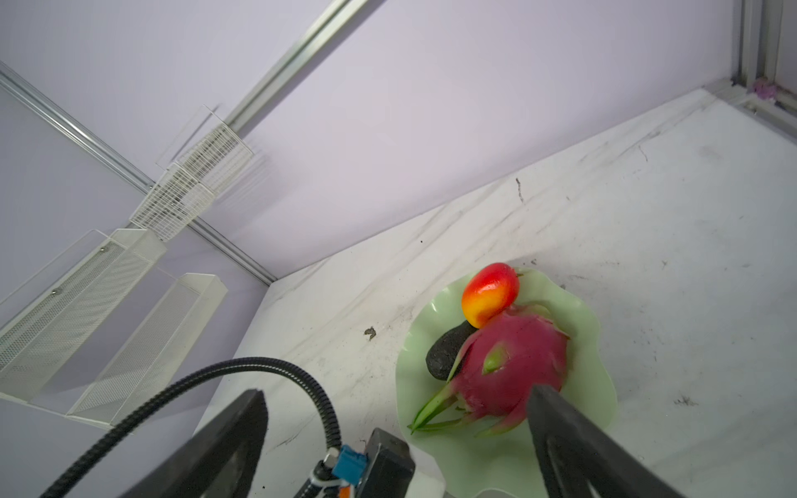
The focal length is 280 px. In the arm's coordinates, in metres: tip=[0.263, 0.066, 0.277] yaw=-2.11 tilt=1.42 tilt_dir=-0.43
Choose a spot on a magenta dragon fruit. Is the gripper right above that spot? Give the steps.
Magenta dragon fruit: at (513, 366)
Where the gripper would land: below the picture
Gap right in the picture ≈ 0.006 m
Gap up in the picture ≈ 0.096 m
Picture right, in the arm's axes = (cos(yaw), sin(yaw)) = (cos(-2.11), sin(-2.11)) = (-0.513, -0.858)
Picture up, in the arm's axes = (-sin(yaw), cos(yaw)) = (0.858, -0.513)
Move = gap right × picture right + gap up × picture up = 0.006 × (-0.513, -0.858) + 0.096 × (0.858, -0.513) = (0.079, -0.054) m
Target = tip + move = (0.263, 0.066) + (0.079, -0.054) = (0.342, 0.012) m
Length of the move = √(0.079² + (-0.054)²) = 0.096 m
Lined up (within 0.02 m)? 0.096 ≥ 0.02, so no
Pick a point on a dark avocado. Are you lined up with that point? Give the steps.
Dark avocado: at (446, 351)
Where the gripper would land: below the picture
Gap right in the picture ≈ -0.068 m
Gap up in the picture ≈ 0.148 m
Picture right, in the arm's axes = (cos(yaw), sin(yaw)) = (cos(-2.11), sin(-2.11)) = (-0.513, -0.858)
Picture up, in the arm's axes = (-sin(yaw), cos(yaw)) = (0.858, -0.513)
Move = gap right × picture right + gap up × picture up = -0.068 × (-0.513, -0.858) + 0.148 × (0.858, -0.513) = (0.162, -0.018) m
Target = tip + move = (0.263, 0.066) + (0.162, -0.018) = (0.425, 0.048) m
Length of the move = √(0.162² + (-0.018)²) = 0.163 m
Lined up (within 0.02 m)? 0.163 ≥ 0.02, so no
